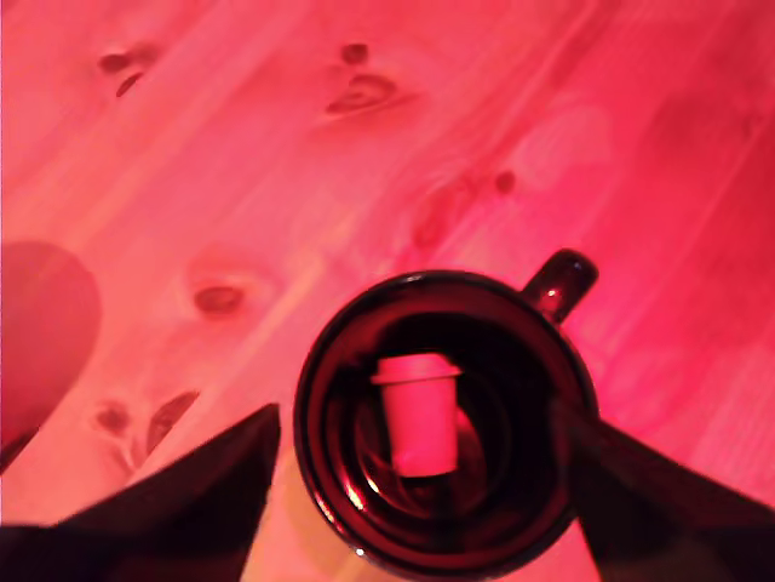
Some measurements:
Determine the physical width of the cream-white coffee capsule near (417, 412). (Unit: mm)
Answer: 26 mm
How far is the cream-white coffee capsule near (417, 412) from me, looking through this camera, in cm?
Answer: 19.4 cm
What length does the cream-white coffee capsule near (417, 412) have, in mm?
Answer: 41 mm
